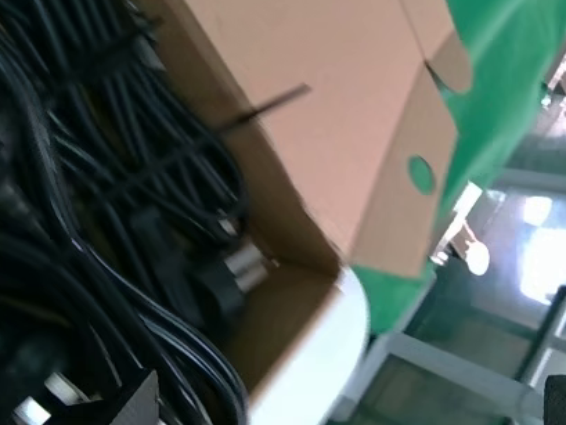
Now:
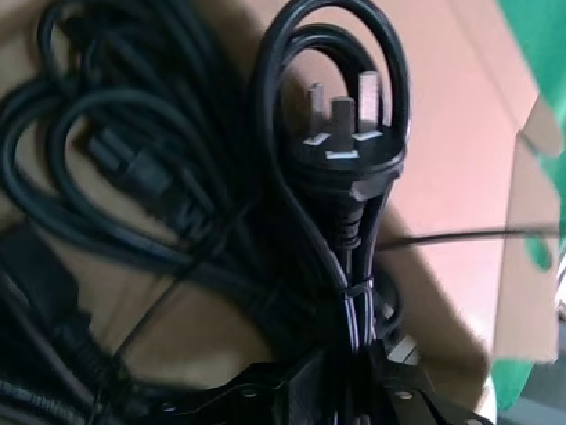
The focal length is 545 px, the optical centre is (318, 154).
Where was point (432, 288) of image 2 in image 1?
[284, 181]
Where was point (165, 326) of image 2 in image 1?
out of view
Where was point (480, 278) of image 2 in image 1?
[347, 185]
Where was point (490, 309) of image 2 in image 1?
[355, 216]
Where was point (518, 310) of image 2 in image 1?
[386, 224]
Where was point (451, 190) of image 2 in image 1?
[326, 92]
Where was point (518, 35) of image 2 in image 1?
out of view
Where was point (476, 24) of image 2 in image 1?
out of view
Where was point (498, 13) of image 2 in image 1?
out of view
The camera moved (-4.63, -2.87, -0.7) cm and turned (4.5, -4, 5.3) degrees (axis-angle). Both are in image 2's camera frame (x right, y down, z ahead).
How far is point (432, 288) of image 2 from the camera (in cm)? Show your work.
In image 1: (284, 181)
Lens distortion: small
Corrected for the turn = (284, 181) rotated by (-4.5, 4, -5.3) degrees = (327, 225)
Disparity in x = 327 − 432 = -105 px
Pixels from centre = 327 − 318 = 9 px
Depth = (focal length × move right − pixels from centre × move ahead) ÷ disparity = (545 × (-4.63) − 9 × (-0.7)) ÷ (-105) = (-2523.35 − (-6.3)) ÷ (-105) = -2517.05 ÷ (-105) = 24.0 cm
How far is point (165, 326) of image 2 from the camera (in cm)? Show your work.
In image 1: out of view, so can't triangulate
Depth by eye ≈ 20.3 cm
